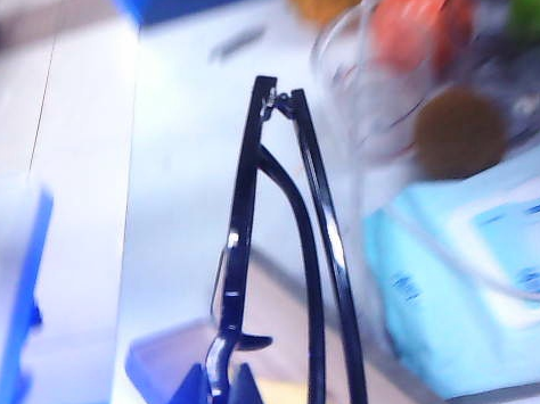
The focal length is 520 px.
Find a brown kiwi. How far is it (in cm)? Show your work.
Pixel: (458, 129)
Edge pixels: (454, 87), (463, 177)
Span in pixels = √((463 − 454)² + (177 − 87)²) = 90 px
Physical span ≈ 5.9 cm
Distance = focal length × physical span / span in pixels = 520 × 5.9 / 90 = 34.1 cm
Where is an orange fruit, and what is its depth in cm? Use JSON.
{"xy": [417, 17], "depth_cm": 35.8}
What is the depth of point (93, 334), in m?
1.252
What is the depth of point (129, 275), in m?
0.394
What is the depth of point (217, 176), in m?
0.427
